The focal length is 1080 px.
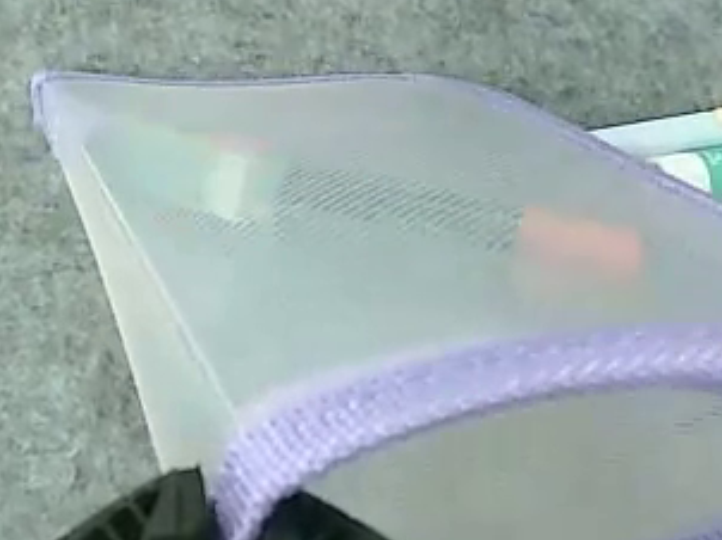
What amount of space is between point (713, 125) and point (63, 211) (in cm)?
19.8

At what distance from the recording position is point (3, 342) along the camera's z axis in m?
0.288

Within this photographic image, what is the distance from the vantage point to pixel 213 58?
1.044 feet

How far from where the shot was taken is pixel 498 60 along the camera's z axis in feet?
1.110

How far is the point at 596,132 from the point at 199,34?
0.123 metres

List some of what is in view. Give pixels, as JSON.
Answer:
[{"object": "translucent pouch", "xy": [481, 297]}]

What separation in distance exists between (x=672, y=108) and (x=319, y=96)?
11.8 centimetres

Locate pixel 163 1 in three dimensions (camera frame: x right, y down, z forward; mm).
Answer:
(-58, -79, 318)

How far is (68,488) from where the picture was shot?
28.4 cm

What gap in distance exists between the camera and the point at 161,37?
1.036ft

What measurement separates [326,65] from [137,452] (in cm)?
12.7

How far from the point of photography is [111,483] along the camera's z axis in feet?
0.941

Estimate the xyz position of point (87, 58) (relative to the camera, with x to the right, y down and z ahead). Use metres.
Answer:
(-0.079, -0.061, 0.309)

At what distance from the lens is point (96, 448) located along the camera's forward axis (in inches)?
11.34

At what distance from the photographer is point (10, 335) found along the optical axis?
0.289 m
